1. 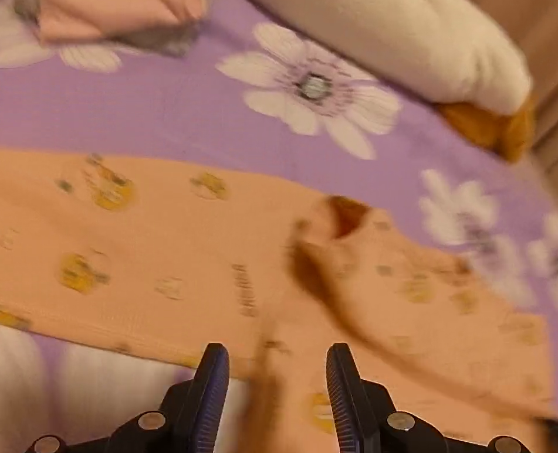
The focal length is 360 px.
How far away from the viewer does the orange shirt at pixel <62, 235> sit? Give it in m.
Roughly 0.172 m.
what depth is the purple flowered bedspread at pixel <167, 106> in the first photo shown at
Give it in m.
About 0.298 m.
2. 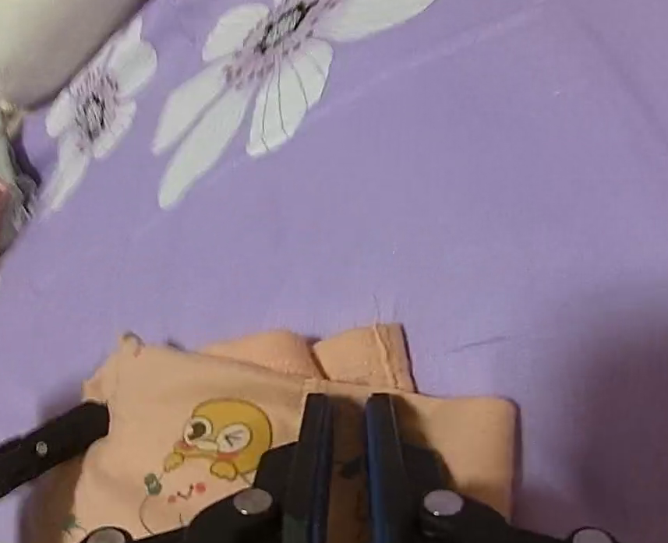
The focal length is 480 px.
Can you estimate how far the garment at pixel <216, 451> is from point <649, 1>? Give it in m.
The distance is about 0.221 m.
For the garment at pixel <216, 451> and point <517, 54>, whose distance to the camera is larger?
That's point <517, 54>.
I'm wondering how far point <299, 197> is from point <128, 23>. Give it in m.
About 0.406 m apart.
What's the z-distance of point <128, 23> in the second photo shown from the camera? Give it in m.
Close to 0.437 m.
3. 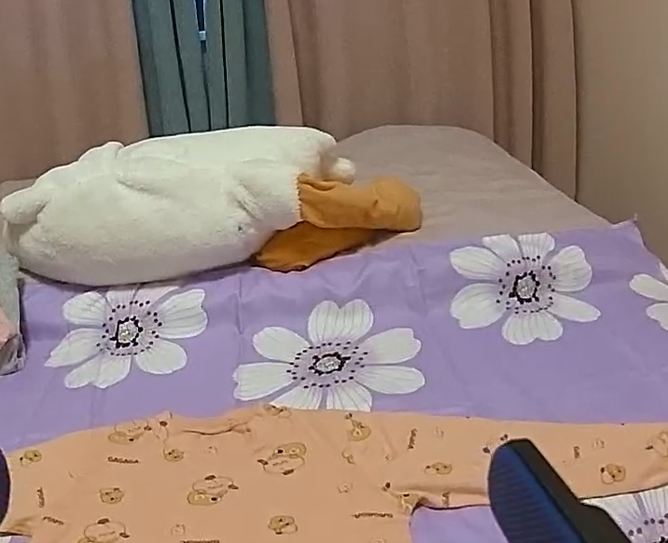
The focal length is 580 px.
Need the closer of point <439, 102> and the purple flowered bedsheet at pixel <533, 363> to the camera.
The purple flowered bedsheet at pixel <533, 363> sits closer.
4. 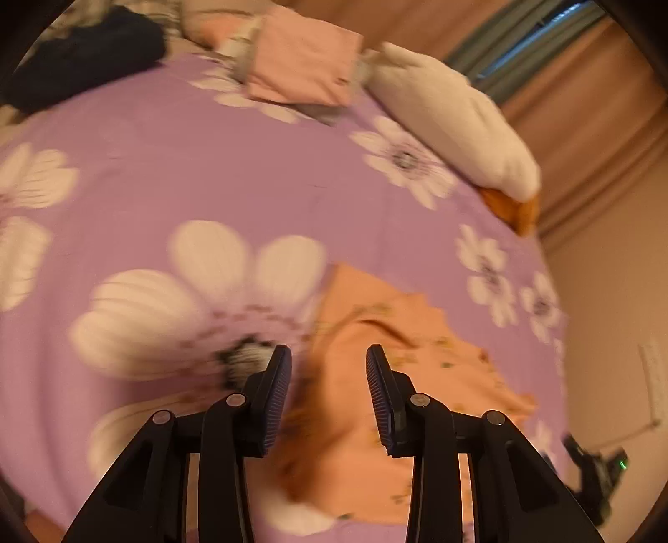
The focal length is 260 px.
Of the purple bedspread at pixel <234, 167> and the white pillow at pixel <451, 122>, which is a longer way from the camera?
Farther: the white pillow
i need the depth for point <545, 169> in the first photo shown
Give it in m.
I'd say 1.322 m.
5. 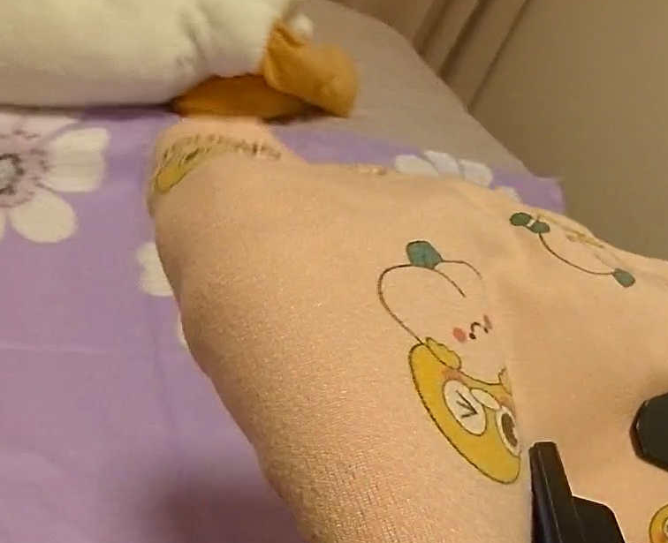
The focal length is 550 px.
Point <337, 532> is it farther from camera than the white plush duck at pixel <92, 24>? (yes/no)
No.
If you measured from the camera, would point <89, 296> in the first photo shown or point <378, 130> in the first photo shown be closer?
point <89, 296> in the first photo shown
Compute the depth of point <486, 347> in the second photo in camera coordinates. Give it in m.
About 0.114 m.
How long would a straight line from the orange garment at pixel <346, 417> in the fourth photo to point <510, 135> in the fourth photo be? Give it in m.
Straight line: 0.662 m.
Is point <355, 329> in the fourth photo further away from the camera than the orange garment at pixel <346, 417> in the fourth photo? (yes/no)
Yes.
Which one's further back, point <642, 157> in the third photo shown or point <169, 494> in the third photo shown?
I'd go with point <642, 157> in the third photo shown.
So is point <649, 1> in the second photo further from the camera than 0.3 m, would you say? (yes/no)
No.
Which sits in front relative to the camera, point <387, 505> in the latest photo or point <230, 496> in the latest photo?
Looks like point <387, 505> in the latest photo.
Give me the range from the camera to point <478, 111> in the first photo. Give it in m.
Point <478, 111> in the first photo sits about 0.500 m away.
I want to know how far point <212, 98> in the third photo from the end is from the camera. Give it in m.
Roughly 1.471 m.
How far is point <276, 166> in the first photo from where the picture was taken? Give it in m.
Roughly 0.312 m.
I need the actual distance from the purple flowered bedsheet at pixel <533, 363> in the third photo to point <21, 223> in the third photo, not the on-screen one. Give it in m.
That's roughly 0.767 m.
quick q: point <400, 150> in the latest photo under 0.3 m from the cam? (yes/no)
No.
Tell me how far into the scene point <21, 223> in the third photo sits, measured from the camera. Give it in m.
It's about 0.793 m away.
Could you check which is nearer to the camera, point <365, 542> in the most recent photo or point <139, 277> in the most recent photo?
Point <365, 542> in the most recent photo is closest.
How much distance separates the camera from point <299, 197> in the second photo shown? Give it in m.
0.189 m from the camera.
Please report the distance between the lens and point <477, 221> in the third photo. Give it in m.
I'd estimate 0.983 m.
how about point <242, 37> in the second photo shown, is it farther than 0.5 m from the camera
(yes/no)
No.
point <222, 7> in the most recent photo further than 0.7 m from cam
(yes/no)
No.
